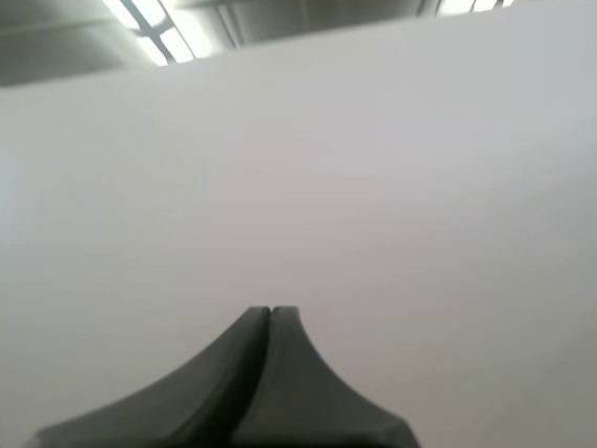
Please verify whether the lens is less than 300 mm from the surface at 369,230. no
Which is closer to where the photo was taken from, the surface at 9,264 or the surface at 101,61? Should be the surface at 9,264.
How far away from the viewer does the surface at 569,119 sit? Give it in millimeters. I'd say 539 mm.
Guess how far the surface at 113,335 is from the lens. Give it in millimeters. 582 mm or so.
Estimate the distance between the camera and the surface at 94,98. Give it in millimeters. It's about 615 mm away.
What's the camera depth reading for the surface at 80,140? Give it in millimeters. 611 mm from the camera.
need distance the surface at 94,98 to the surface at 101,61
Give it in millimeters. That's roughly 2577 mm.
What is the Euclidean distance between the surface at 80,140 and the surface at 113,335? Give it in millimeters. Looks like 289 mm.
